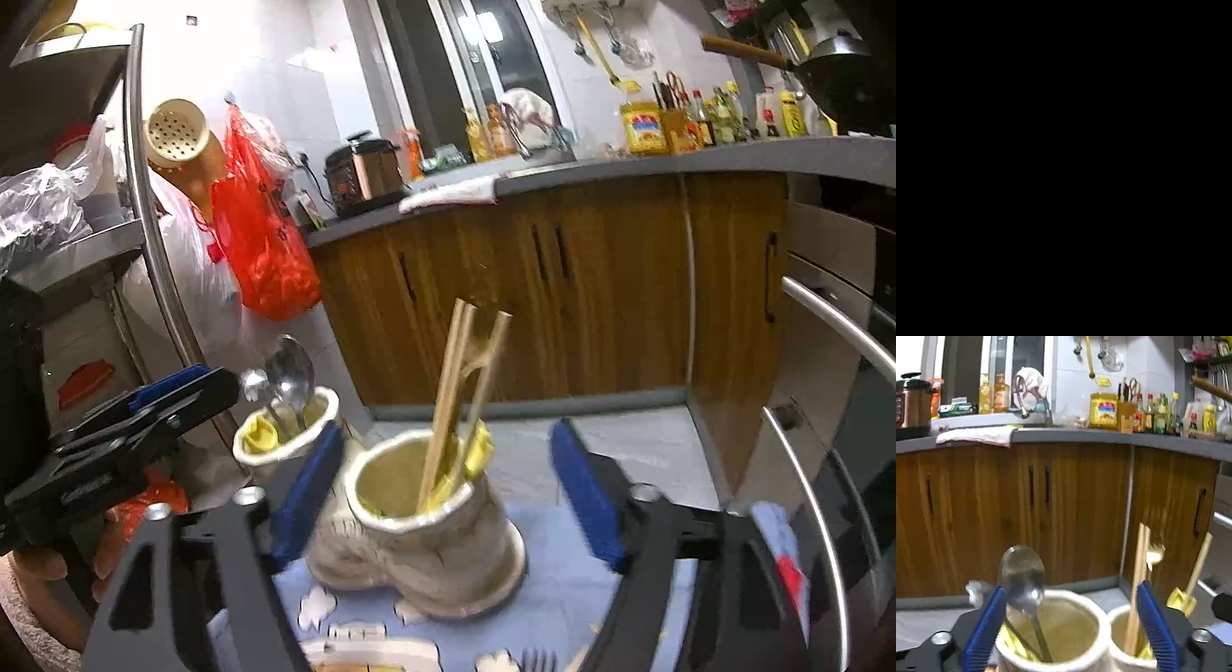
How distant is the spot at pixel (1059, 382) from the gold fork @ (1154, 555), in centimetres? approx. 140.9 cm
How distant is the spot at pixel (1043, 603) from the metal spoon @ (1024, 581), in centimetres? approx. 3.3 cm
How distant is the spot at pixel (987, 483) from the spot at pixel (1140, 460), in centimetres? approx. 61.6 cm
